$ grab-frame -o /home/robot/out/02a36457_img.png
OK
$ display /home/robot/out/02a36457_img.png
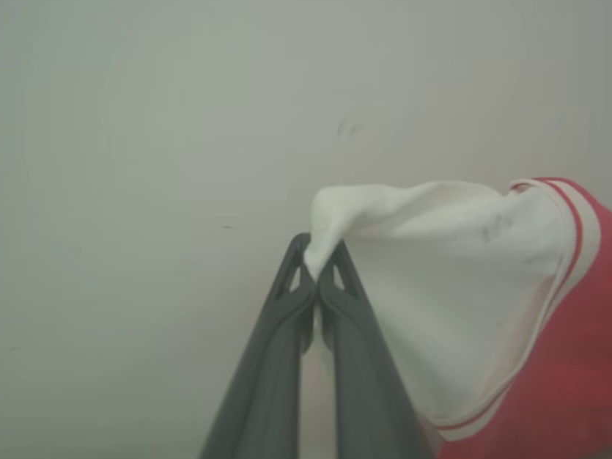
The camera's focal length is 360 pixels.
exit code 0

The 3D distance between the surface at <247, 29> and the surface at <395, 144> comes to 6.0 in.
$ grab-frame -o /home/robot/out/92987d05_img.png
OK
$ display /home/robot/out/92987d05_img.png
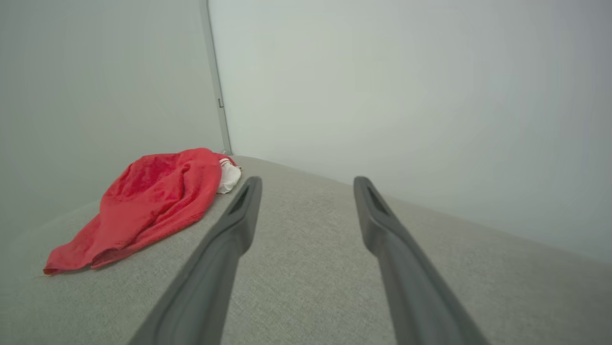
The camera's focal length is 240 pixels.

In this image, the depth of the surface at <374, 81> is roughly 22.3 in.
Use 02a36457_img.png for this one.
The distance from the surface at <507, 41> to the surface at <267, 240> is 10.8 in.
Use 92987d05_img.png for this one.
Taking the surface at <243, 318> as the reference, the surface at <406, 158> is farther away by 14.0 in.
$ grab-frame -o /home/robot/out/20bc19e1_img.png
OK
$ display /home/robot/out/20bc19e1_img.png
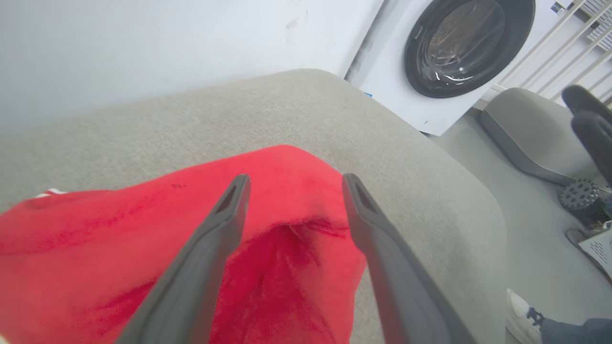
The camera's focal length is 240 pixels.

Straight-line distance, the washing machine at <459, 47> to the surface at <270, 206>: 50.0 in.
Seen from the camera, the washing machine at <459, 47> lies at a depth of 40.7 in.
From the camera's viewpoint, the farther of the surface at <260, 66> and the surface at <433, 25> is the surface at <433, 25>.
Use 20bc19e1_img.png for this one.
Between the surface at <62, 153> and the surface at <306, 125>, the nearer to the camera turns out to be the surface at <62, 153>.
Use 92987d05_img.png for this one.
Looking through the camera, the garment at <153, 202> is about 15.3 in away.
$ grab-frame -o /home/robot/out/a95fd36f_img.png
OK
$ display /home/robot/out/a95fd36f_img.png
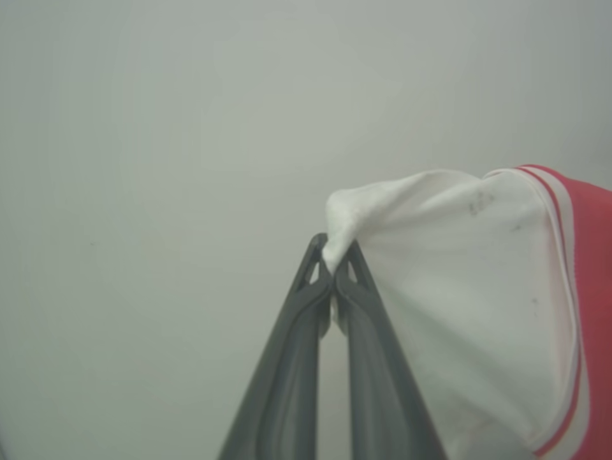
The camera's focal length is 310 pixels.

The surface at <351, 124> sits 20.9 in from the camera.
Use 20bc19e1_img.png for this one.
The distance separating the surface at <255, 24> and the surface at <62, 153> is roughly 18.9 in.
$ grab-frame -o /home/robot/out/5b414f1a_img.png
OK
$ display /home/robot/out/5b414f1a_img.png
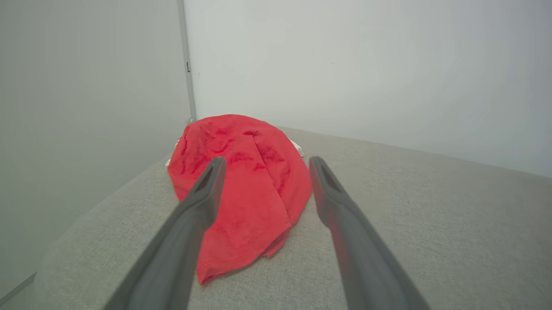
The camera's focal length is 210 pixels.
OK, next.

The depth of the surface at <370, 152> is 17.5 in.
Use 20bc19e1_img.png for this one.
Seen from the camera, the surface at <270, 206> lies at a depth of 5.5 in.
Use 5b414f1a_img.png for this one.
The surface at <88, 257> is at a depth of 9.4 in.
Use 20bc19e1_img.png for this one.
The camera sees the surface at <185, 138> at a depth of 10.1 in.
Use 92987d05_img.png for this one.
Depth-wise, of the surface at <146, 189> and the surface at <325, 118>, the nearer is the surface at <146, 189>.
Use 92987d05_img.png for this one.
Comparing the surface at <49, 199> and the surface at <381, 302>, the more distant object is the surface at <49, 199>.
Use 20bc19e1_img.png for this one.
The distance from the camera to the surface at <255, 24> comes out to 21.5 in.
